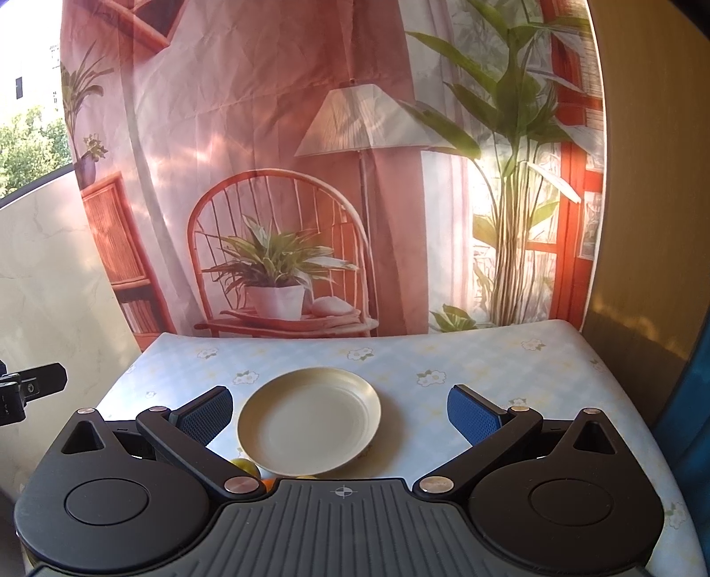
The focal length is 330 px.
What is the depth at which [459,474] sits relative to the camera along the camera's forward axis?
60mm

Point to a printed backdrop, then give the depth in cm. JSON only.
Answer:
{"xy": [284, 178], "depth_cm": 58.0}

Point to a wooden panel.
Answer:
[644, 222]

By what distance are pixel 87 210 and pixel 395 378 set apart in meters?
0.86

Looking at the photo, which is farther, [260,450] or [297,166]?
[297,166]

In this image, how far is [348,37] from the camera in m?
0.42

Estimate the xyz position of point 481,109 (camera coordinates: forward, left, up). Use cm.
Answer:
(46.7, -24.5, 35.0)

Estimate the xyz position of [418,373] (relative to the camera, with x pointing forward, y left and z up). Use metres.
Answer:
(0.503, -0.121, -0.100)

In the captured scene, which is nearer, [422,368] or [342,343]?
[422,368]

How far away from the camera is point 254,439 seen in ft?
1.38

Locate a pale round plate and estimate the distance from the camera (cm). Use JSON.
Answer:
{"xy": [309, 428], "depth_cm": 43.1}

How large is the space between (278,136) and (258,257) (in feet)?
0.84

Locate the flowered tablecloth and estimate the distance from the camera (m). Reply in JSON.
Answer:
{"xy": [444, 355], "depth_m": 0.532}

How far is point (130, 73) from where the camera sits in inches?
18.69

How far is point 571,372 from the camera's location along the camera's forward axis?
1.404 feet

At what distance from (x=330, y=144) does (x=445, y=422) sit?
0.49 meters

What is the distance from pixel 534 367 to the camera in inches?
18.13

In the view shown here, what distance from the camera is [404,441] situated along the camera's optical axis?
1.298 feet

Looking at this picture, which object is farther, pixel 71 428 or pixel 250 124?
pixel 250 124

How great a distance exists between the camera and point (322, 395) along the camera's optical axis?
0.48 meters

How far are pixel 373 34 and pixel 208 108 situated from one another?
33.7cm
